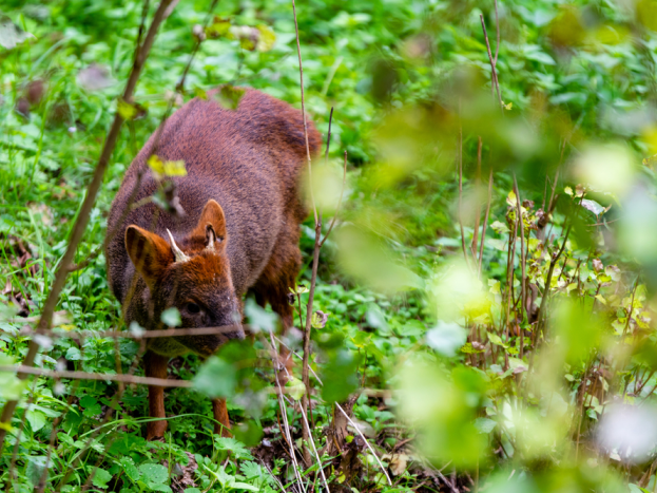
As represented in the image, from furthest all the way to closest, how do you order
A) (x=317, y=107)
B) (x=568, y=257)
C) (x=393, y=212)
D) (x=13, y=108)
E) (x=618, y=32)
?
(x=317, y=107) > (x=13, y=108) > (x=568, y=257) > (x=393, y=212) > (x=618, y=32)

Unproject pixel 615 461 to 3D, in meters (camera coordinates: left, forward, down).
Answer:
(-1.26, 5.97, 0.94)

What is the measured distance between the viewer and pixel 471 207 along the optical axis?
3116mm

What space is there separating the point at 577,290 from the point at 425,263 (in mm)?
2140

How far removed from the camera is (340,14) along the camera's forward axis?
14.8 metres

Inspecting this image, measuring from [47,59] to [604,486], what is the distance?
398 inches

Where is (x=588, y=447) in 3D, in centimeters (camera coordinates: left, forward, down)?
(-111, 577, 85)

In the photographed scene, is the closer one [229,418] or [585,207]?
[585,207]

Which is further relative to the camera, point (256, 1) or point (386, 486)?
point (256, 1)

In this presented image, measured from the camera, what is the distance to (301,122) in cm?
916

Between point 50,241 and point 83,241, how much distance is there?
0.22 metres

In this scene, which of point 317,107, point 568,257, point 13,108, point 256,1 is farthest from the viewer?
point 256,1

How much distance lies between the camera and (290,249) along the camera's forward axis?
909cm

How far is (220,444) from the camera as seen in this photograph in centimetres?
589

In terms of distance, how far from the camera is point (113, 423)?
5673 mm

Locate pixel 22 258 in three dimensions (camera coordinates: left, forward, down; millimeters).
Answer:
(1913, 8486, 73)

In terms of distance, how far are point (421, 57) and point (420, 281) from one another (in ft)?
2.60

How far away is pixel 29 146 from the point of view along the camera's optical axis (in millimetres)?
9860

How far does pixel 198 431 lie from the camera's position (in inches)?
273

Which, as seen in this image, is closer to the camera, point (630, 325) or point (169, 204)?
point (169, 204)

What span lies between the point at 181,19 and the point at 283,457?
25.7 ft

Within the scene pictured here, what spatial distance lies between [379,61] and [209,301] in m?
4.41

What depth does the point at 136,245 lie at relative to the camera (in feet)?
21.3
